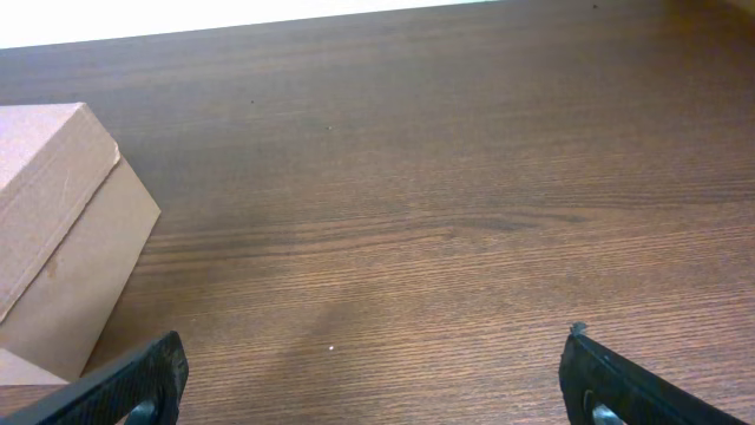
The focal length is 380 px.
Question: What's the remaining forward stroke to the box @ <56, 318> (mm)?
Answer: 89 millimetres

Question: In this wrist-cam shot, is the box @ <56, 318> right of the fingers?
Answer: no

